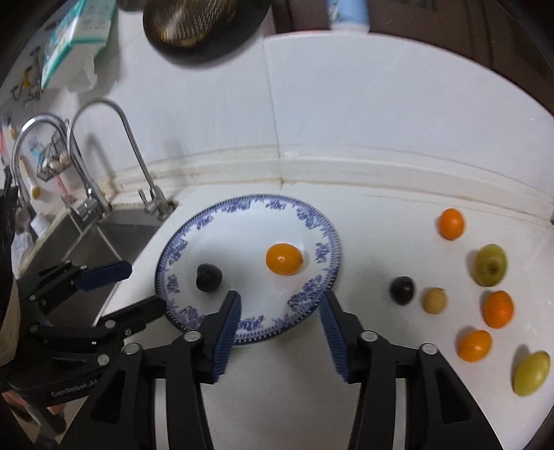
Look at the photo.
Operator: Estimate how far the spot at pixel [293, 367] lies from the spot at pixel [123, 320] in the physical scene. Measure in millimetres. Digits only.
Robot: 132
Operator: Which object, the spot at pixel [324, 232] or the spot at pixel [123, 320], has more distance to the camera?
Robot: spot at pixel [324, 232]
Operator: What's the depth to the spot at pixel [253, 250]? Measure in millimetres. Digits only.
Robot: 249
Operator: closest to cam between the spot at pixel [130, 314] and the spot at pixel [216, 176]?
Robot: spot at pixel [130, 314]
